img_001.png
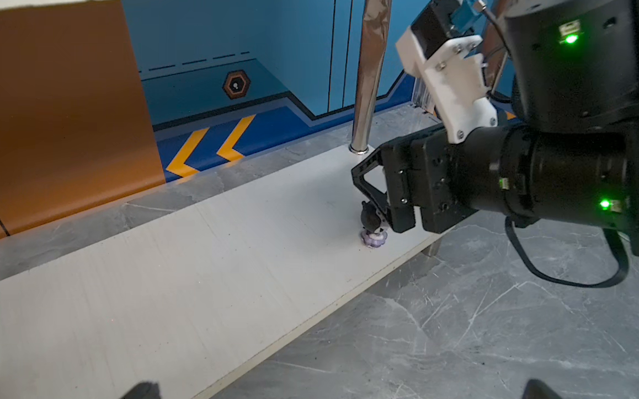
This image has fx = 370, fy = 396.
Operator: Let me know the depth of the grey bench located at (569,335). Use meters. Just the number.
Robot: 0.423
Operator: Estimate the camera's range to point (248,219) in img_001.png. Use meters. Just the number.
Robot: 0.439
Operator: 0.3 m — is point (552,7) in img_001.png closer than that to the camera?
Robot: yes
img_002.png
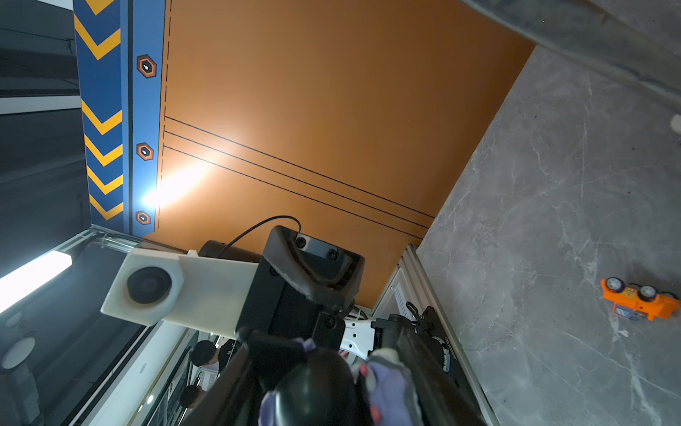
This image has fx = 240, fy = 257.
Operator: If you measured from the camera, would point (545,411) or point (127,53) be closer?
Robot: point (545,411)
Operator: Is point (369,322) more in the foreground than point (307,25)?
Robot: yes
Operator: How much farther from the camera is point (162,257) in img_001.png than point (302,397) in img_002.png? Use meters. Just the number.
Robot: 0.326
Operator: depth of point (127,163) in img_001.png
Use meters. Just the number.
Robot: 0.558
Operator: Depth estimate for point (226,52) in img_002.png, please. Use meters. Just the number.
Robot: 0.540
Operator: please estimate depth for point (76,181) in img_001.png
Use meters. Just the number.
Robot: 0.531
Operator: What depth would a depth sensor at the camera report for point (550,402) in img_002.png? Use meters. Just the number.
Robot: 0.288
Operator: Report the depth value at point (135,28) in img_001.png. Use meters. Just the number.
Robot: 0.469
